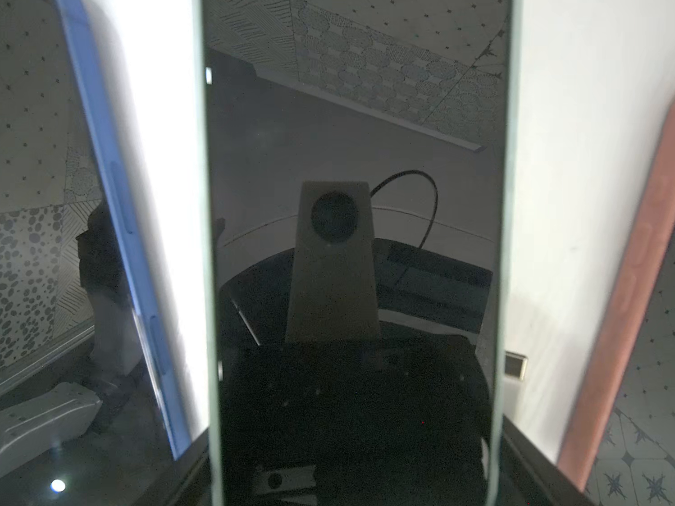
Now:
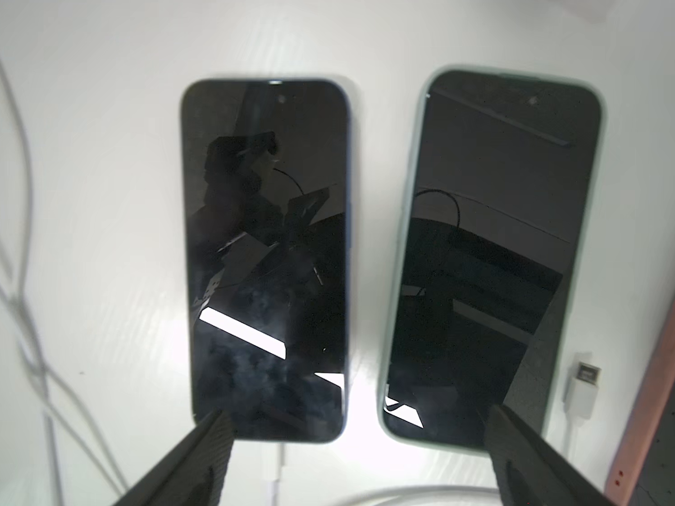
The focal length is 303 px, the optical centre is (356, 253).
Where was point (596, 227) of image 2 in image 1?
[511, 152]
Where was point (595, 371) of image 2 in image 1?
[520, 361]
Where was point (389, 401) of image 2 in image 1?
hidden
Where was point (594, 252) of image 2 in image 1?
[510, 190]
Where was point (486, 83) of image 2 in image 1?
out of view
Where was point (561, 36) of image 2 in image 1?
out of view
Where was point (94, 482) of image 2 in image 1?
out of view
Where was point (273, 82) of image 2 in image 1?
out of view
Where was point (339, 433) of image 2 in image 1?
hidden
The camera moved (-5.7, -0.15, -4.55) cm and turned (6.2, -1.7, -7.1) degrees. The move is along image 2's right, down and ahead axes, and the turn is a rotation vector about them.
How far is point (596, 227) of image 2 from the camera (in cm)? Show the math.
Same point in image 1: (511, 152)
Lens distortion: small, but non-square pixels can throw off triangulation
Depth by eye ≈ 13.5 cm
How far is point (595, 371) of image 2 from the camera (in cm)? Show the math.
Same point in image 1: (520, 361)
Lens distortion: small, but non-square pixels can throw off triangulation
Depth by eye ≈ 13.7 cm
